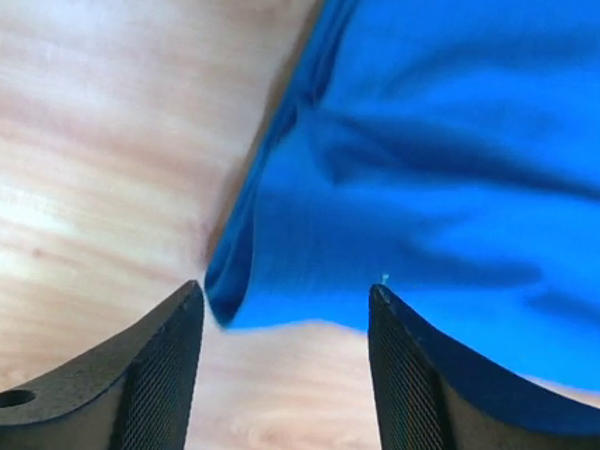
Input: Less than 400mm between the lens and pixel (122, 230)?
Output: yep
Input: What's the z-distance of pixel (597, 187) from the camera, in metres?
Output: Around 0.212m.
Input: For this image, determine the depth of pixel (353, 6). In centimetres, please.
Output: The camera is 16.1cm from pixel (353, 6).
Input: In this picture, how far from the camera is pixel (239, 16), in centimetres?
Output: Roughly 16.5cm.
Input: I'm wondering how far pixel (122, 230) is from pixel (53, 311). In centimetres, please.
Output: My estimate is 5.7cm.
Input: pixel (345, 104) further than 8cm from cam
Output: yep
